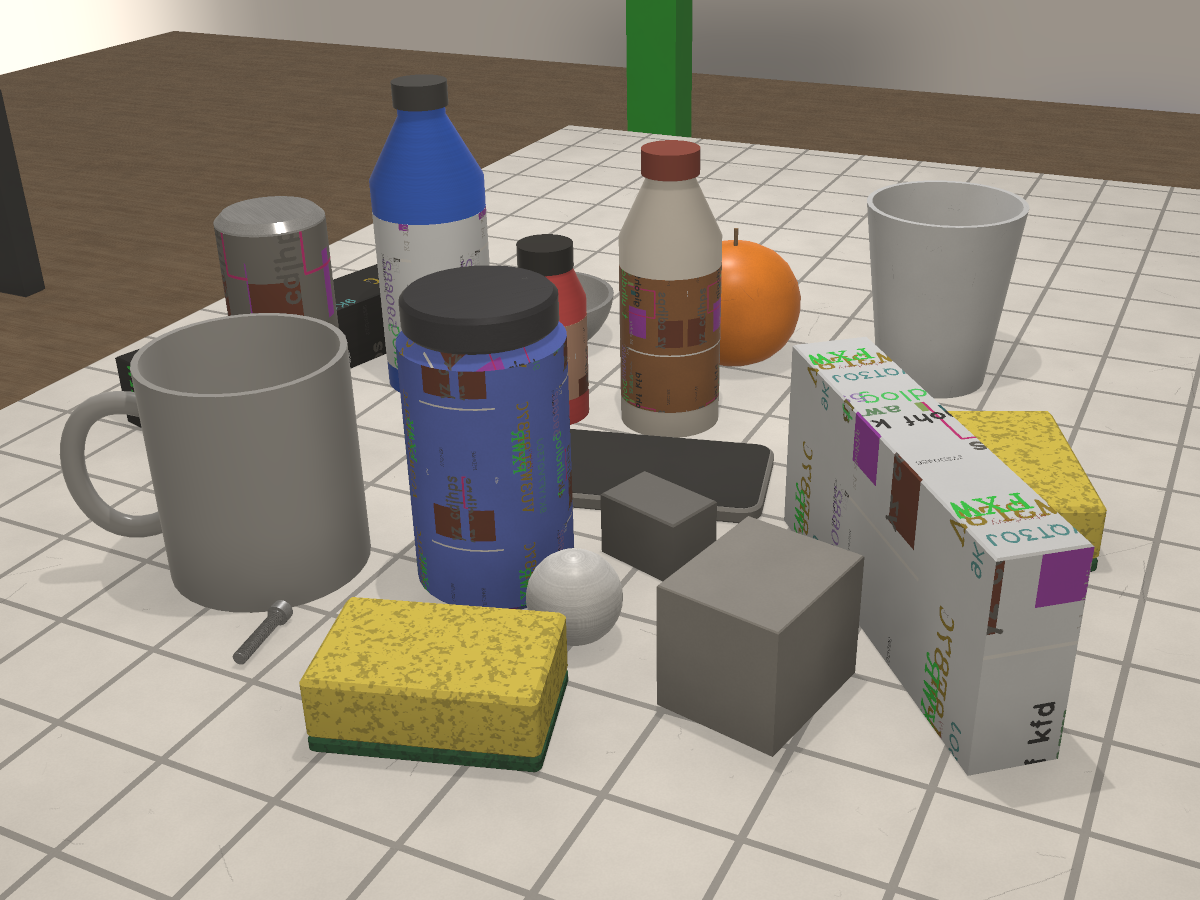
Is the bottle at x=670, y=298 farther from the camera than the mug at x=241, y=459?
[a] Yes
[b] No

[a] Yes

Is the surface at x=1197, y=650 in front of the cup at x=942, y=277, as seen from the camera?
[a] No
[b] Yes

[b] Yes

Checking: how far is the block at x=656, y=524 from the surface at x=636, y=285?
[a] 35 mm
[b] 156 mm
[c] 16 mm
[d] 73 mm

[b] 156 mm

distance from camera to the block at x=656, y=524?
[a] 587 mm
[b] 1068 mm

[a] 587 mm

What's the camera's distance to the surface at x=636, y=285?
[a] 1266 mm
[b] 691 mm

[b] 691 mm

Estimate the real-world distance between the bottle at x=670, y=298 and the mug at x=241, y=459.
[a] 241 mm
[b] 669 mm
[c] 145 mm
[d] 402 mm

[a] 241 mm

In this photo, does the surface at x=1104, y=468 lie less than 2000 mm from the point the shot was taken from?
[a] Yes
[b] No

[a] Yes

